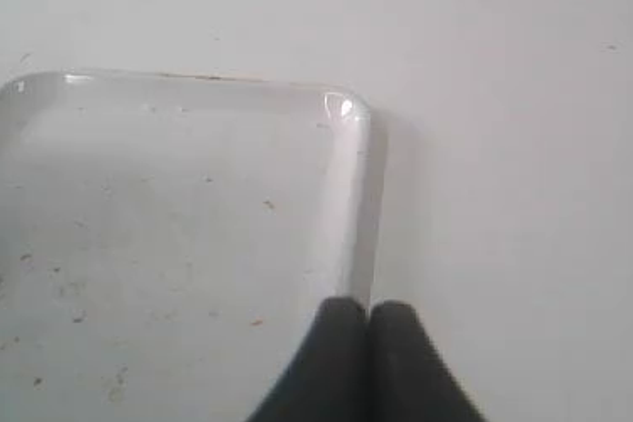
the tray at (170, 244) horizontal side vs hand: left
TCP approach offset of the tray at (170, 244): 22.8 cm
